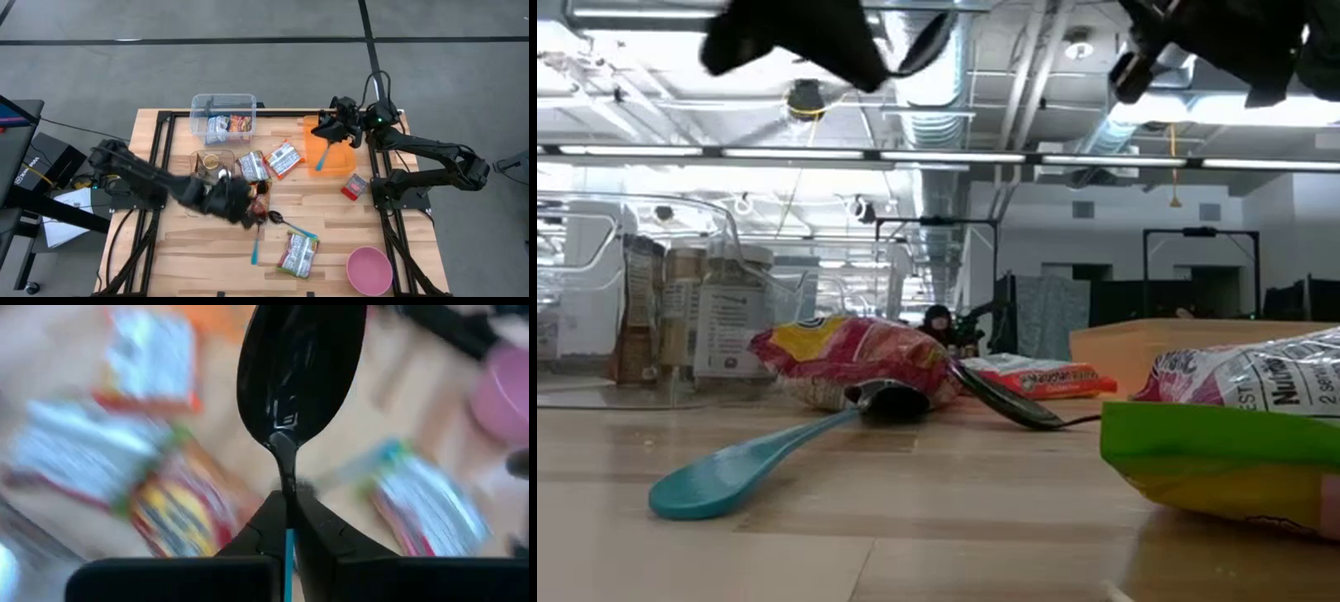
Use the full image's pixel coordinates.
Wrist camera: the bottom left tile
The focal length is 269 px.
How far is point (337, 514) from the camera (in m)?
0.31
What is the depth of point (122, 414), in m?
0.28
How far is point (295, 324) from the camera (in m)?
0.09
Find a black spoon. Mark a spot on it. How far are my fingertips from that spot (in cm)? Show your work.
Where the fingertips would meet: pixel (290, 502), depth ≈ 11.0 cm
Black spoon: pixel (300, 374), depth ≈ 9.8 cm
Ahead = object depth - fingertip depth = 9.8 - 11.0 = -1.2 cm
Right of the fingertips ≈ 0.2 cm
Down from the fingertips ≈ -4.9 cm
Distance = √(ahead² + right² + down²) = √((-1.2)² + 0.2² + (-4.9)²) = 5.0 cm
